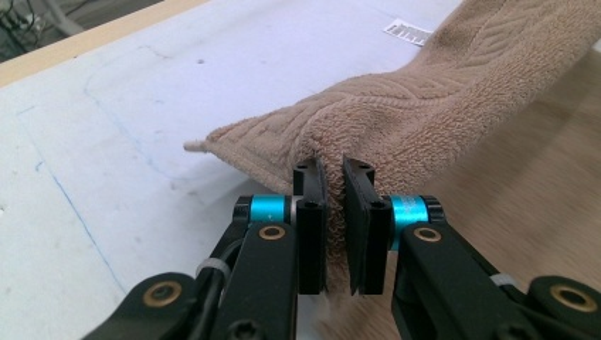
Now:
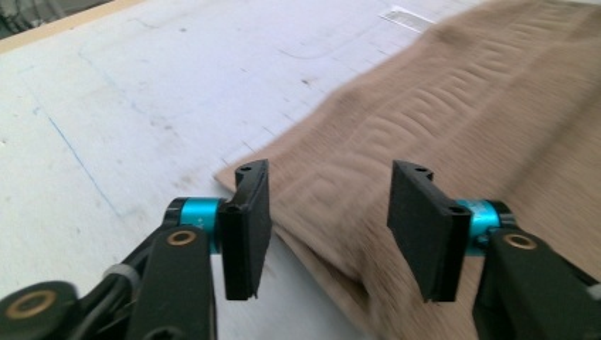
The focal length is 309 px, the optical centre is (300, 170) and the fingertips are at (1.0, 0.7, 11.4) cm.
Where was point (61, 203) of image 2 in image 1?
[72, 297]
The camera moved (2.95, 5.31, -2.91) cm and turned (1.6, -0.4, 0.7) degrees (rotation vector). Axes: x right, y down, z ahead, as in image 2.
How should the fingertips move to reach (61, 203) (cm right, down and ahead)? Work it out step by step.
Match in image 1: (72, 297)
Lens distortion: small
With the camera's turn undone = (72, 297) rotated by (-1.6, 0.4, -0.7) degrees = (74, 309)
Shift in y = 309 - 203 = 106 px
Pixels from centre = 309 - 170 = 139 px
Depth = (focal length · move down - pixels from centre · move ahead) / shift = (309 · 5.31 - 139 · (-2.91)) / 106 = (1640.79 - (-404.49)) / 106 = 2045.28 / 106 = 19.3 cm
Right of the camera ≈ -15.2 cm
Down from the camera ≈ 2.1 cm
From the fingertips = (right, down, depth) - fingertips = (-15.2, 2.1, 19.3) - (1.0, 0.7, 11.4) = (-16.2, 1.4, 7.9) cm
Between the fingers? no
